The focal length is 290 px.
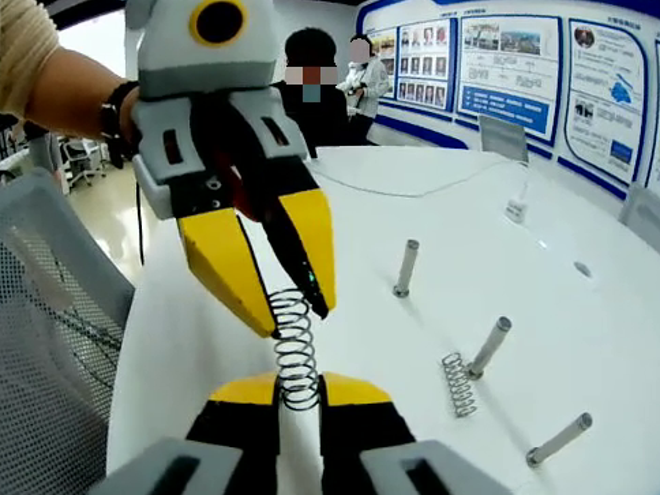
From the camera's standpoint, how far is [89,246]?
0.666 ft

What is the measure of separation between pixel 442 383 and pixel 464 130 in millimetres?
2910

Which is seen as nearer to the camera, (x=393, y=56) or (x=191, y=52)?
(x=191, y=52)

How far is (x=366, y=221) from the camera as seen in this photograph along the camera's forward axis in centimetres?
40.4

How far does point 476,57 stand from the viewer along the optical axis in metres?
2.004

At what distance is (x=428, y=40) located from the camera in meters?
2.491

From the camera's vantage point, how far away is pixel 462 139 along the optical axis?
253.4cm

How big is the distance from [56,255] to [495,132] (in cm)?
178.5

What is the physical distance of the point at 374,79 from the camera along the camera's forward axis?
217.7 centimetres

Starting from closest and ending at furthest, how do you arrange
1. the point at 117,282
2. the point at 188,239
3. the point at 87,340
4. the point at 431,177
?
the point at 188,239, the point at 87,340, the point at 117,282, the point at 431,177

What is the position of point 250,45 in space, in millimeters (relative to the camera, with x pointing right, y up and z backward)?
(-38, 102, -114)

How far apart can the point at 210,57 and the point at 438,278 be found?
0.289 meters

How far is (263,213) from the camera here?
0.121 metres

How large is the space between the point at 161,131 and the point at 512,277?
373 mm

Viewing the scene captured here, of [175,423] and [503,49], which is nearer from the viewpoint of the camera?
[175,423]

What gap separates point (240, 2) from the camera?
9.1cm

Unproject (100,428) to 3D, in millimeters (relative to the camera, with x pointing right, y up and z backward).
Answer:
(-188, -159, -147)

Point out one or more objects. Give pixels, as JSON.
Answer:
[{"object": "table", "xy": [623, 312]}]
